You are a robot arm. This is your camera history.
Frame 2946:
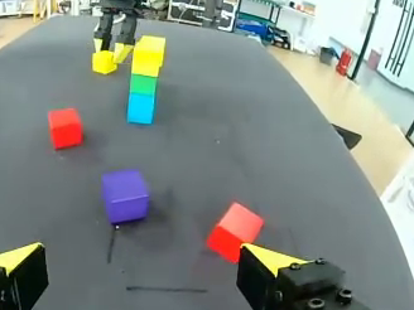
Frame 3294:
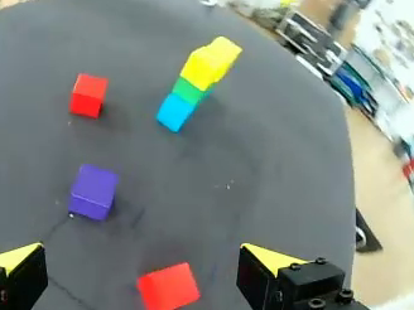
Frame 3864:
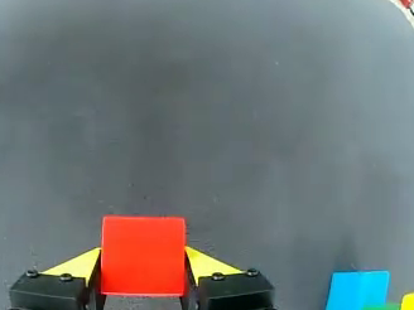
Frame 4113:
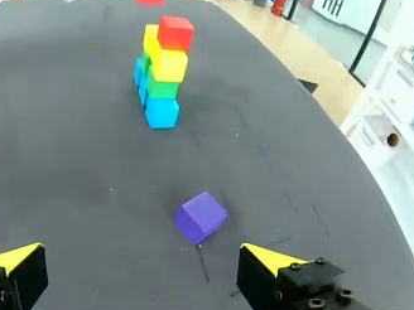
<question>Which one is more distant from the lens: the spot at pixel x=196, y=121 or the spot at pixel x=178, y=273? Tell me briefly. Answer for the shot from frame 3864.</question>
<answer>Probably the spot at pixel x=196, y=121.</answer>
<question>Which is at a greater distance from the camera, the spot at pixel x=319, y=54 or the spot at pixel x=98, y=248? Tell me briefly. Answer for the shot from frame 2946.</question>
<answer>the spot at pixel x=319, y=54</answer>
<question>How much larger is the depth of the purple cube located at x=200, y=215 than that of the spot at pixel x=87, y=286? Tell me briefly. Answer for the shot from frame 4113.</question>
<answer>By about 0.042 meters.</answer>
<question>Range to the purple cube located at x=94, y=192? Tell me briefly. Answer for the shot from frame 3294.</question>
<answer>I'd say 0.178 meters.</answer>
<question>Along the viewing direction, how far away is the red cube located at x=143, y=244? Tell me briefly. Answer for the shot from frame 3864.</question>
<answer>0.087 meters or so.</answer>
